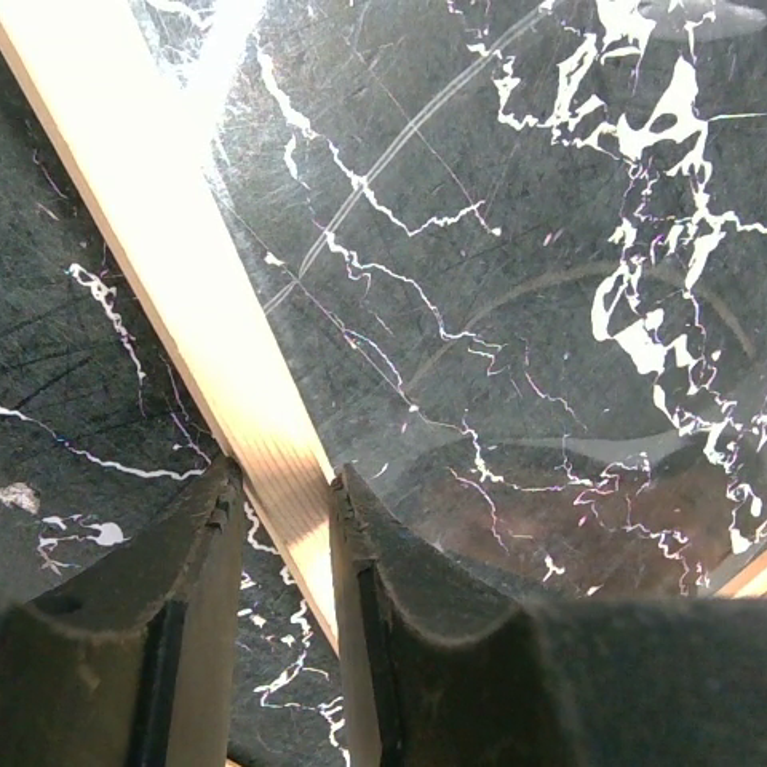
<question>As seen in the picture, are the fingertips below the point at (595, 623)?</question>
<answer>No</answer>
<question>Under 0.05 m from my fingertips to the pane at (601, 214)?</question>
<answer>No</answer>
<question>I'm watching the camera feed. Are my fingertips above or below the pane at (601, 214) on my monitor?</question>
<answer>Below</answer>
